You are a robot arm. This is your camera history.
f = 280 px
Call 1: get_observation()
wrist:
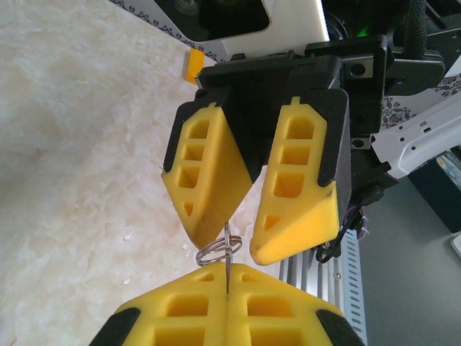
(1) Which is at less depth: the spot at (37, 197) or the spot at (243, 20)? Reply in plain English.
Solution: The nearer to the camera, of the spot at (37, 197) and the spot at (243, 20), is the spot at (243, 20).
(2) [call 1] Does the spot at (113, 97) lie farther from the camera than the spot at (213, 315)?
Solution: yes
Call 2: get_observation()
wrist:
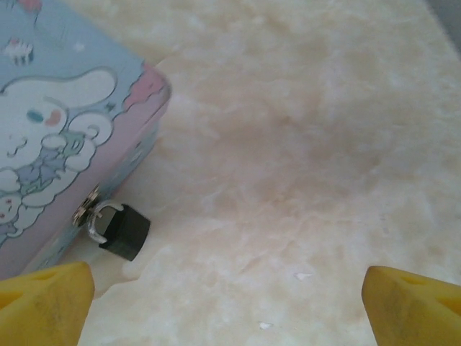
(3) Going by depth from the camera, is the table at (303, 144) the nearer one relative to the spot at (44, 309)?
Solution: no
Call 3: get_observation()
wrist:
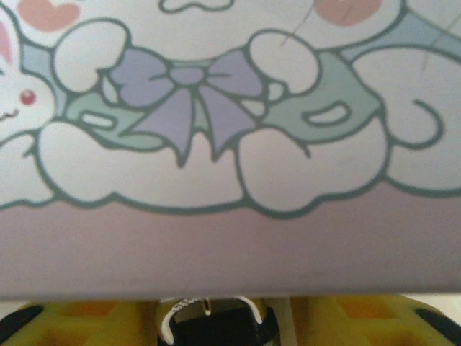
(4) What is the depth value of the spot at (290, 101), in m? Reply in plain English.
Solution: The z-distance from the camera to the spot at (290, 101) is 0.044 meters.
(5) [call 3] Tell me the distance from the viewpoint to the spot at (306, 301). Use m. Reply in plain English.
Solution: Along the camera's viewing axis, the spot at (306, 301) is 0.076 meters out.
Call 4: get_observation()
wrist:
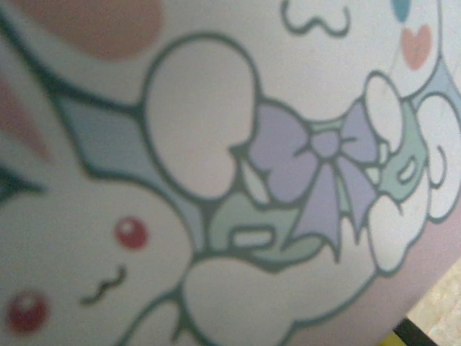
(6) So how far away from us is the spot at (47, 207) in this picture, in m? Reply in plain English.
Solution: The spot at (47, 207) is at a depth of 0.033 meters.
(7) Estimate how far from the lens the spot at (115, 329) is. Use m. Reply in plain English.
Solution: Relative to the camera, the spot at (115, 329) sits at a depth of 0.036 meters.
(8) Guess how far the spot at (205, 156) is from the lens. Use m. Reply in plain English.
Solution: In this image, the depth of the spot at (205, 156) is roughly 0.039 meters.
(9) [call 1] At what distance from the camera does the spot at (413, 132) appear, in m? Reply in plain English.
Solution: The distance from the camera to the spot at (413, 132) is 0.374 meters.
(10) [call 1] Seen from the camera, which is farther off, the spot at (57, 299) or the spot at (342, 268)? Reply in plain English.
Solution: Ranking the spot at (57, 299) and the spot at (342, 268) by depth, the farther comes out as the spot at (342, 268).
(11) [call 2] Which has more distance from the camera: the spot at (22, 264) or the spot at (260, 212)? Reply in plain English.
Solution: Between the spot at (260, 212) and the spot at (22, 264), the object deeper in the scene is the spot at (260, 212).
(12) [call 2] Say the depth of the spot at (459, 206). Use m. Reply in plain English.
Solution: Relative to the camera, the spot at (459, 206) sits at a depth of 0.341 meters.
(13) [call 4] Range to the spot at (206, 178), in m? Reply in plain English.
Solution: The camera is separated from the spot at (206, 178) by 0.040 meters.
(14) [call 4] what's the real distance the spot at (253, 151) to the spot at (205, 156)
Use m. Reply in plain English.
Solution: As the crow flies, the spot at (253, 151) to the spot at (205, 156) is 0.007 meters.
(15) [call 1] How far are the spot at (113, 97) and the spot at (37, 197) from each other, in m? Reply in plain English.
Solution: The distance from the spot at (113, 97) to the spot at (37, 197) is 0.198 meters.
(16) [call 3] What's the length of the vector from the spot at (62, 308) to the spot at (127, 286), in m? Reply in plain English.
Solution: In the real scene, the spot at (62, 308) and the spot at (127, 286) are separated by 0.032 meters, point to point.
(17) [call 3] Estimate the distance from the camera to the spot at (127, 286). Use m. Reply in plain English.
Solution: The z-distance from the camera to the spot at (127, 286) is 0.044 meters.
